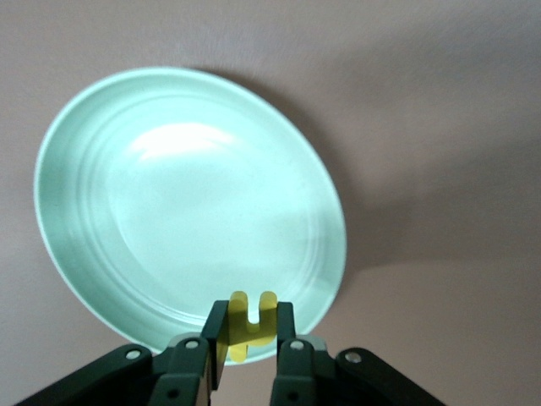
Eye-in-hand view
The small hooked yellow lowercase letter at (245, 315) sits 15.0 centimeters from the camera.
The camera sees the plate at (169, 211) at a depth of 22.2 centimeters.
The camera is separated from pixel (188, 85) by 17.5 centimeters.
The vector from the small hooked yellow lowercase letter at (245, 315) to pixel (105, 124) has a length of 14.4 centimeters.
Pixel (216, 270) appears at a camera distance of 23.2 centimeters.
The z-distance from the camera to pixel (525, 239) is 19.1 centimeters.
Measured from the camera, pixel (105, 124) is 20.0 centimeters away.
